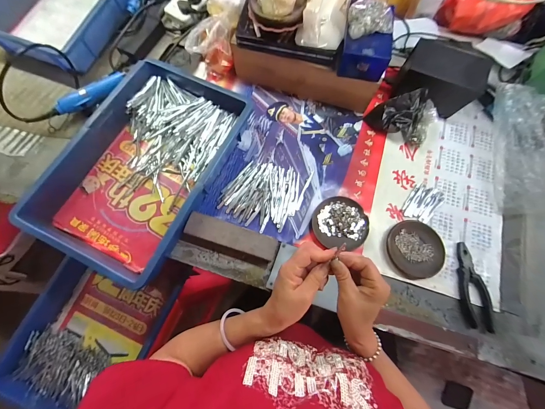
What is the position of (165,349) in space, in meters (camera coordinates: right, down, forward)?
(-0.166, 0.223, 0.375)

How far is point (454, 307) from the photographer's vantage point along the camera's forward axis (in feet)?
1.541

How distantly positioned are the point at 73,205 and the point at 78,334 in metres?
0.341

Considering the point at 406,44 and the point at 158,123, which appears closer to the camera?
the point at 158,123

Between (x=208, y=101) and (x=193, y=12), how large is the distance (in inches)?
11.88

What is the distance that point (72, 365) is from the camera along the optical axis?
545 millimetres

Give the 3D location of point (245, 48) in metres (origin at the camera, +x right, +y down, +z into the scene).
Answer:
(-0.061, -0.350, 0.546)

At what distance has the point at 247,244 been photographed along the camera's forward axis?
1.575 ft

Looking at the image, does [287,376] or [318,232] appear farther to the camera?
[318,232]

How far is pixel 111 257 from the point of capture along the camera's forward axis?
1.555 feet

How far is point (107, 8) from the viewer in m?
0.612

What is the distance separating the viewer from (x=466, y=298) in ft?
1.540

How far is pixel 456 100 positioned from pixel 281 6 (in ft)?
1.432

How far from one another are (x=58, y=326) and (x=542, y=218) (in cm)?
114.4

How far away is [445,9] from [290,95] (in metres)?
0.547

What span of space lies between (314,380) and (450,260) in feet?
1.285

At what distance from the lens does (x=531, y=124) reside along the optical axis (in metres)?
0.550

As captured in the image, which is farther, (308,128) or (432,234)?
(308,128)

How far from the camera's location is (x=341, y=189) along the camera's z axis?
0.552 metres

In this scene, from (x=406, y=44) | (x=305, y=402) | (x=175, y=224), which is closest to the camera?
(x=305, y=402)

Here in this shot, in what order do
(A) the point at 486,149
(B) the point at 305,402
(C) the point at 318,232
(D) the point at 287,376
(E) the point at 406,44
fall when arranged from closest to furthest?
(B) the point at 305,402 < (D) the point at 287,376 < (C) the point at 318,232 < (A) the point at 486,149 < (E) the point at 406,44

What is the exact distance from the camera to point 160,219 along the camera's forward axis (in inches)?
20.26

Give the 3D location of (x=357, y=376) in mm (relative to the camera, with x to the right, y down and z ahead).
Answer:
(106, 215, 304)
